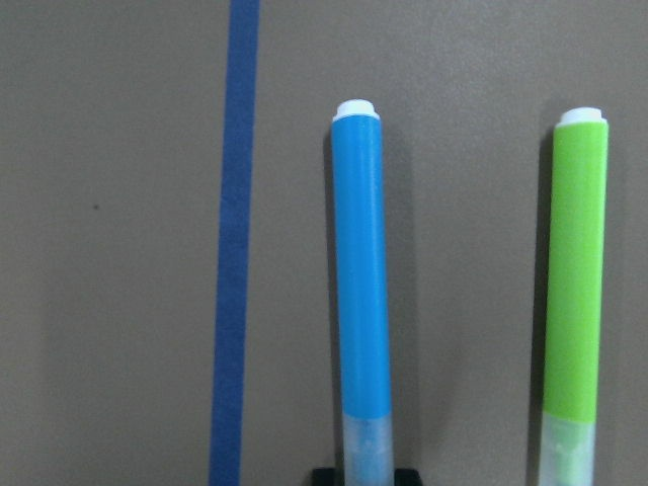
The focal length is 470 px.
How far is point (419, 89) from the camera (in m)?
0.159
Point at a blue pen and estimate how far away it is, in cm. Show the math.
Position in the image: (356, 137)
Edges: (338, 293), (386, 292)
Size in pixels = sqrt((386 - 338)^2 + (293 - 292)^2) = 48 px
Physical size ≈ 1.5 cm
Distance = focal length * physical size / size in pixels = 470 * 1.5 / 48 = 14.7 cm
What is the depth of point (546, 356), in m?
0.149
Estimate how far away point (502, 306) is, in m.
0.156
